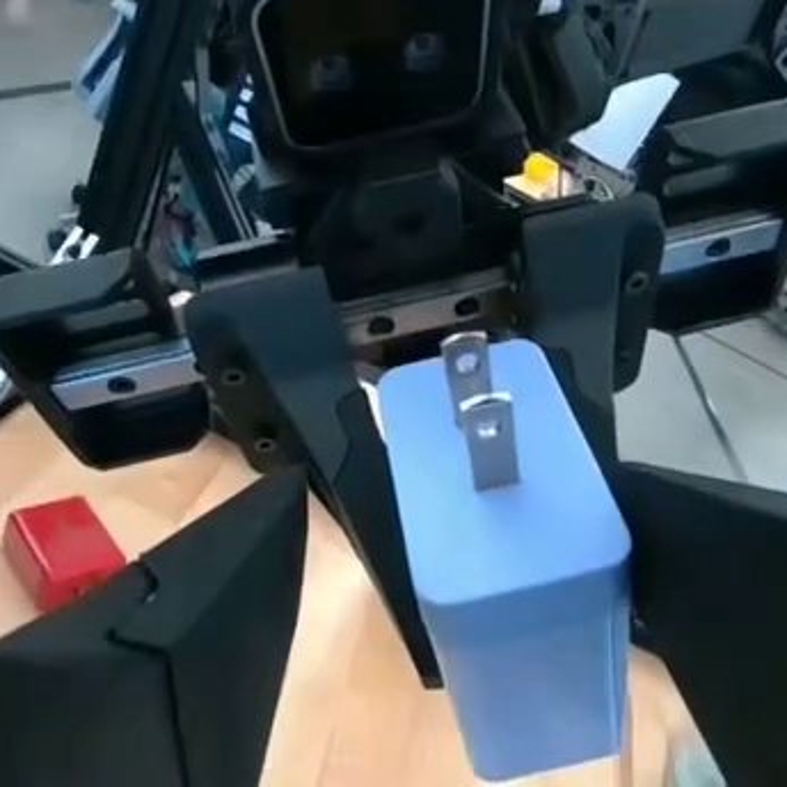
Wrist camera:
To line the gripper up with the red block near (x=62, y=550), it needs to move 19.7 centimetres left.
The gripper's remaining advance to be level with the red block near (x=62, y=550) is 25.4 centimetres.
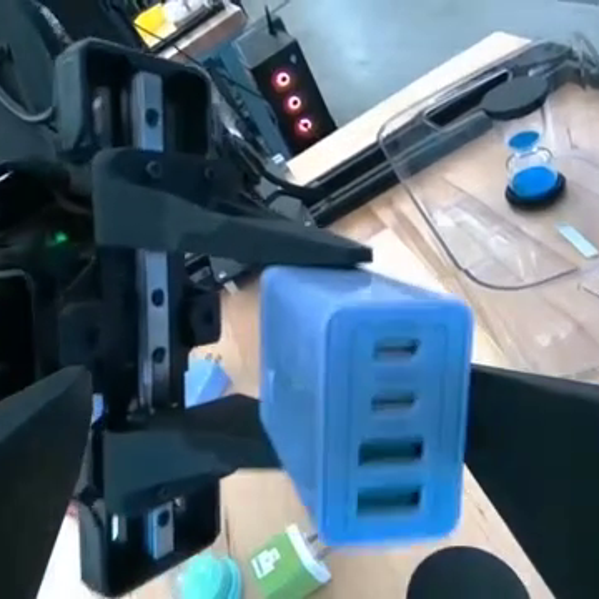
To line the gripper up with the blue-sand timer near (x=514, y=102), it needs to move 21.1 centimetres right.
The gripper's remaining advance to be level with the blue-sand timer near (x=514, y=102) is 33.8 centimetres.
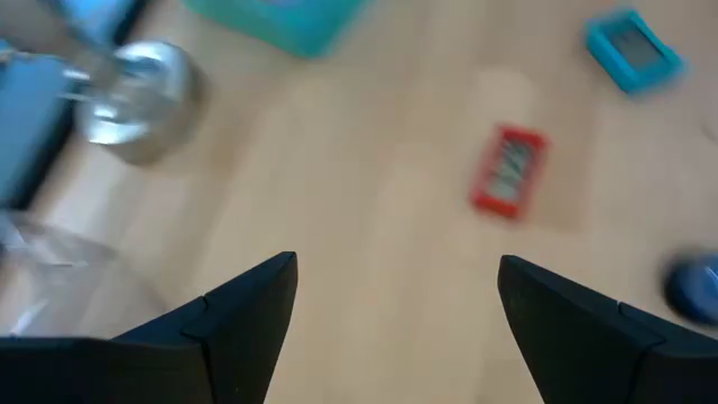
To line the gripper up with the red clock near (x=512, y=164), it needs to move 9.4 centimetres right.
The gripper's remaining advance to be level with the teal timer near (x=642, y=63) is 17.7 centimetres.
